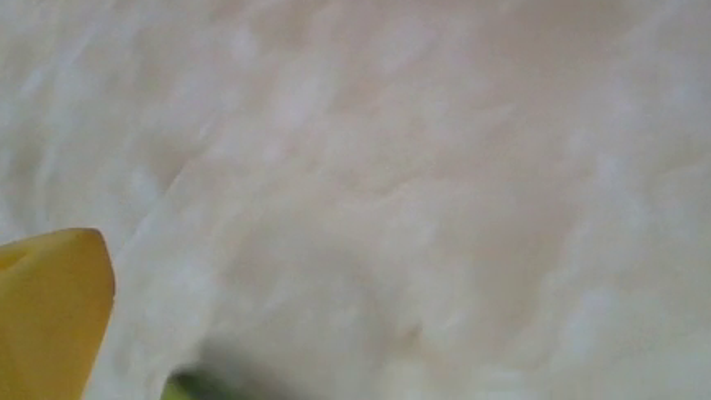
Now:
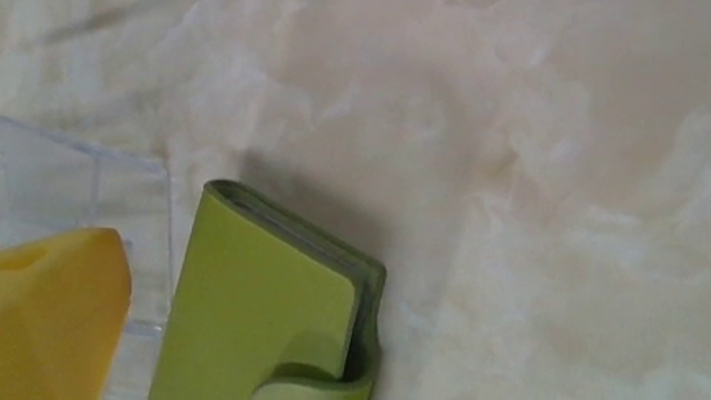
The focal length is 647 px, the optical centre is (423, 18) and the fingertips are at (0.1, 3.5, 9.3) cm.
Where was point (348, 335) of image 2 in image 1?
out of view
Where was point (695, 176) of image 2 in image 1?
[556, 328]
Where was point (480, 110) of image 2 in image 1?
[387, 290]
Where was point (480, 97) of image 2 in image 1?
[386, 278]
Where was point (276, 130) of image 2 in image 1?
[223, 325]
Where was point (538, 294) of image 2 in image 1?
out of view
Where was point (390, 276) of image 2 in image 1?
out of view
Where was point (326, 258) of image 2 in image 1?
out of view
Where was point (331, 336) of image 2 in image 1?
out of view
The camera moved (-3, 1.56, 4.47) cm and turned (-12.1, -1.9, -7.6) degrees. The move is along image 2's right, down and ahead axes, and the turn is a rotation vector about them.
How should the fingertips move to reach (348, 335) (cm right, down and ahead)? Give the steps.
Match in image 1: out of view, so can't triangulate
Estimated depth: about 18.4 cm
Right of the camera = (x - centre x) * depth / focal length = (348 - 423) * 18.4 / 647 = -2.1 cm
Down from the camera = (y - centre y) * depth / focal length = (335 - 18) * 18.4 / 647 = 9.0 cm
Offset = (right, down, depth) - fingertips = (-2.1, 9.0, 18.4) - (0.1, 3.5, 9.3) = (-2.2, 5.5, 9.1) cm
Would closing now pinch that exact spot? no
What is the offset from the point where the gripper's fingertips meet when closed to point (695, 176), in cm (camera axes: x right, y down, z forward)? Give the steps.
Match in image 1: (556, 328)
Lens distortion: small
Corrected for the turn = (556, 328) rotated by (12.1, 1.9, 7.6) degrees = (537, 190)
Parallax in x = 537 - 695 = -158 px
Pixels from centre = 537 - 423 = 114 px
Depth = (focal length * move right - pixels from centre * move ahead) / parallax = (647 * (-3) - 114 * 4.47) / (-158) = (-1941 - 509.58) / (-158) = -2450.58 / (-158) = 15.5 cm
Right of the camera = (x - centre x) * depth / focal length = (695 - 423) * 15.5 / 647 = 6.5 cm
Down from the camera = (y - centre y) * depth / focal length = (176 - 18) * 15.5 / 647 = 3.8 cm
Offset = (right, down, depth) - fingertips = (6.5, 3.8, 15.5) - (0.1, 3.5, 9.3) = (6.4, 0.3, 6.2) cm
Would closing now pinch that exact spot? no
